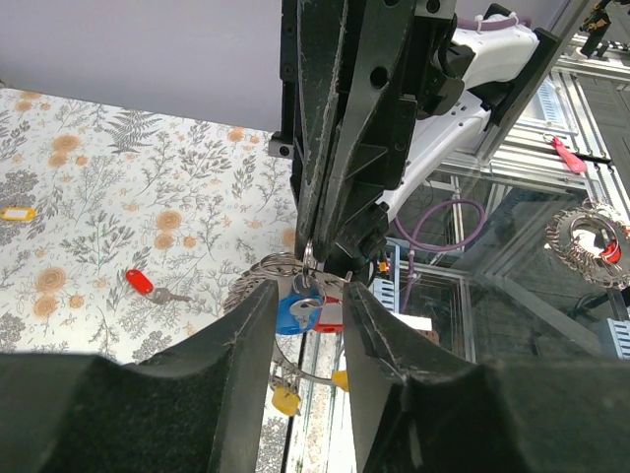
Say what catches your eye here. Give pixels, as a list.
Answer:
- keyring (299, 375)

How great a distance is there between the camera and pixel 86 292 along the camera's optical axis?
534 mm

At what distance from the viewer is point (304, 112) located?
0.16 metres

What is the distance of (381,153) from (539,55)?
1.231 feet

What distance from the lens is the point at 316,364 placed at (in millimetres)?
514

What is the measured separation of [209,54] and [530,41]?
20.74 inches

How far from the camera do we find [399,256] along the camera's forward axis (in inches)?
24.69

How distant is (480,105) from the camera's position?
19.17 inches

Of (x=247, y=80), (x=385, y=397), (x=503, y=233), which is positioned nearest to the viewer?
(x=385, y=397)

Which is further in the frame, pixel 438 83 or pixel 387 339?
pixel 438 83

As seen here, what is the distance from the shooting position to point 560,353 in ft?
1.84

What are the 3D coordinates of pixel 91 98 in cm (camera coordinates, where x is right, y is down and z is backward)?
(-48.0, -30.4, -80.3)

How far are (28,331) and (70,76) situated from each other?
1.767 ft

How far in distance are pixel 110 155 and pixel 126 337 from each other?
35.0 cm

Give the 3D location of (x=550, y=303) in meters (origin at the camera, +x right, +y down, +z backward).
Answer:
(0.376, 0.099, -0.611)

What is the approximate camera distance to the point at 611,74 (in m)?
1.01

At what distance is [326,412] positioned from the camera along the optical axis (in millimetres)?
482

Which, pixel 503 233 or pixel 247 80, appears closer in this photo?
pixel 503 233
